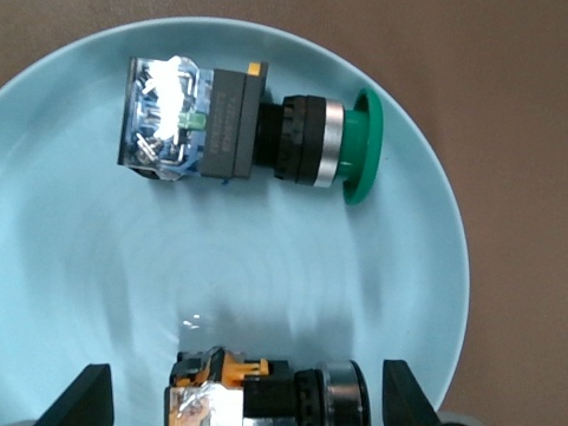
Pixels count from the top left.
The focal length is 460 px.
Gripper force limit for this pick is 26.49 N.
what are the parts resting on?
They're on a round light blue plate, which sits on a brown surface.
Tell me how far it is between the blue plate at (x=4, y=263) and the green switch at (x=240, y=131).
97 millimeters
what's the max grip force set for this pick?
The grip force limit is 26.49 N.
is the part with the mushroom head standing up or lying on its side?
It's lying on its side.
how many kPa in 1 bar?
1 bar is 100 kPa.
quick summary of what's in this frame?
Two push-button switches, one with a green mushroom head, sit on a light blue plate on a brown surface, with black gripper fingers at the bottom edge.
